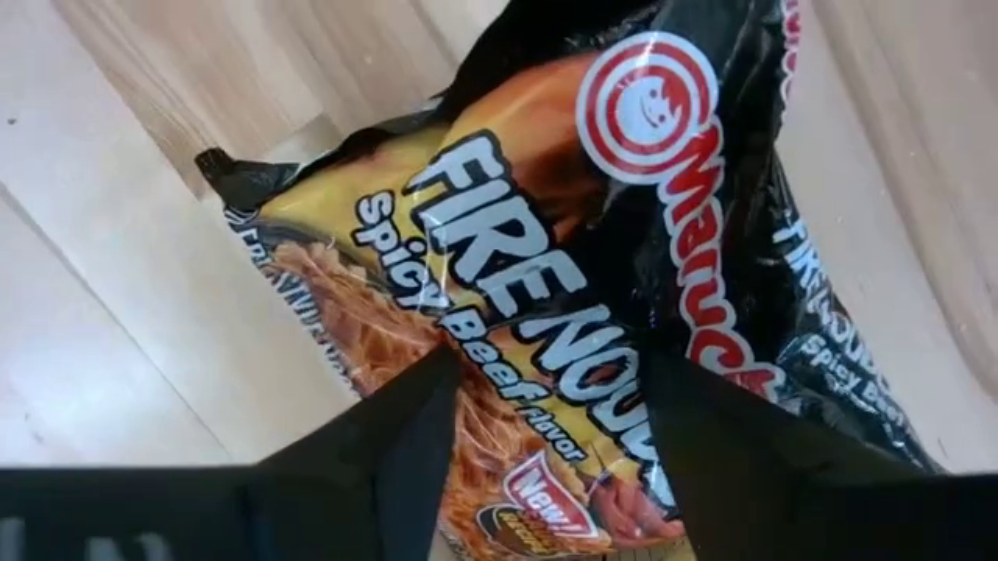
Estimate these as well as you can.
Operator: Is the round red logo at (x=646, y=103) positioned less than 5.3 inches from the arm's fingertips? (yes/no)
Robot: Yes.
